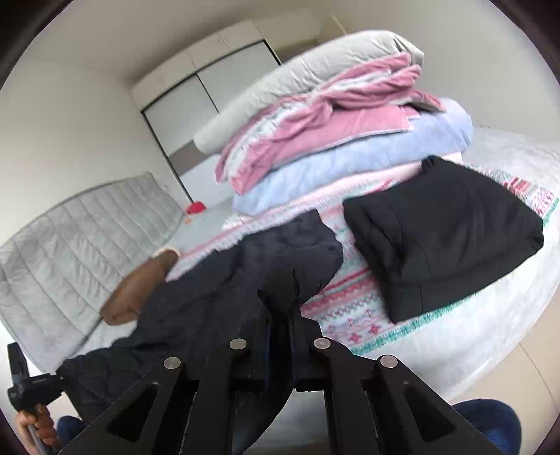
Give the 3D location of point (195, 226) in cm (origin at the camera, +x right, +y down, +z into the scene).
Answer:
(-60.6, -11.8, 143.8)

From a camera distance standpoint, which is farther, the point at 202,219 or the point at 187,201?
the point at 187,201

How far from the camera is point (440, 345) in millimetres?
182

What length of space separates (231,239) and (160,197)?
1.266 meters

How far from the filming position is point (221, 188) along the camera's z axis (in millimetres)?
2447

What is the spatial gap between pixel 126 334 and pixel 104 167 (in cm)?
138.4

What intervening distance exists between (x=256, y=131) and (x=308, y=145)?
0.658ft

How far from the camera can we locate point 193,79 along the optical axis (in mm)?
1861

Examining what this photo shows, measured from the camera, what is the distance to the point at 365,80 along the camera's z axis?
393 mm

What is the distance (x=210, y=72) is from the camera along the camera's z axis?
184.9cm

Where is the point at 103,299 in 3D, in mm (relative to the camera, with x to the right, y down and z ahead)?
(-845, 265, 738)

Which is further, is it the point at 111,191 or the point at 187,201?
the point at 187,201

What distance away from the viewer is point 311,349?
2.87 inches

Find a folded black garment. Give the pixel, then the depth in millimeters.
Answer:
(441, 235), 215 millimeters

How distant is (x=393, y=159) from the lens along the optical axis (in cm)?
51.8

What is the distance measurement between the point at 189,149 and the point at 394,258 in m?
2.624

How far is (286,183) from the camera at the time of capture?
720 millimetres
